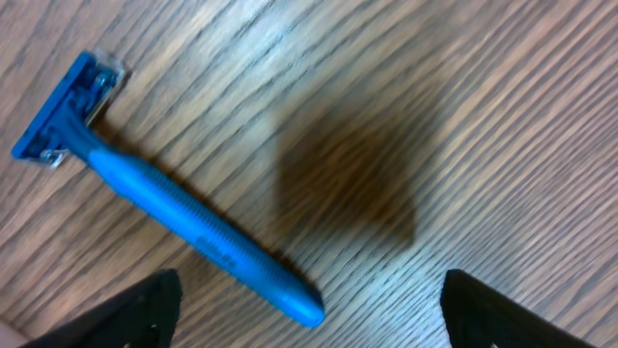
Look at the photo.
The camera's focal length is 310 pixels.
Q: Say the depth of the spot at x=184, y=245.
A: 11 cm
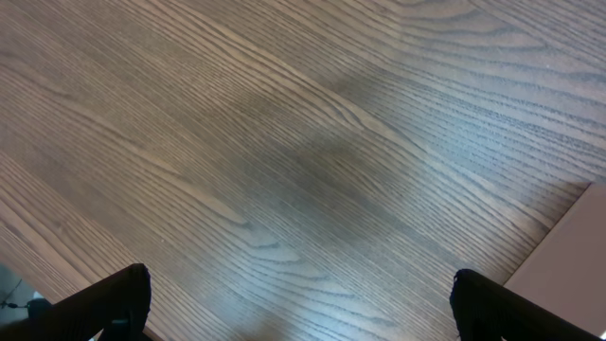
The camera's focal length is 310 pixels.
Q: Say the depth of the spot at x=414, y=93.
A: 28 cm
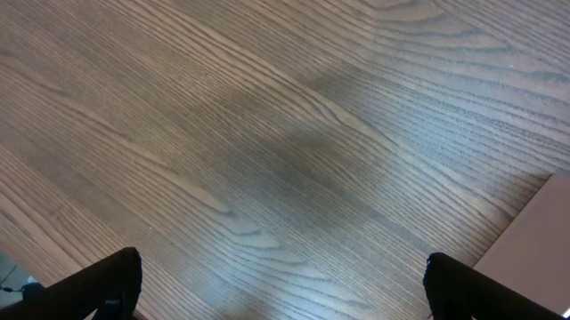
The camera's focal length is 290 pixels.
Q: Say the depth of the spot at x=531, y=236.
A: 24 cm
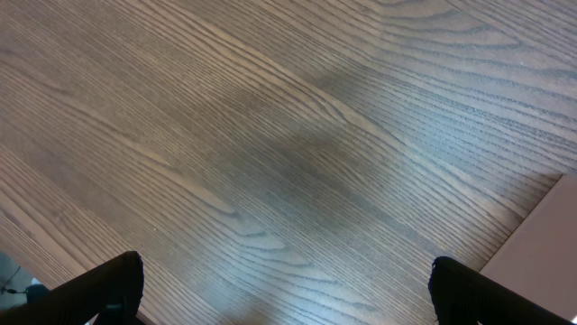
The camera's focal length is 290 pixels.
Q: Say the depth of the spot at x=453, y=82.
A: 27 cm
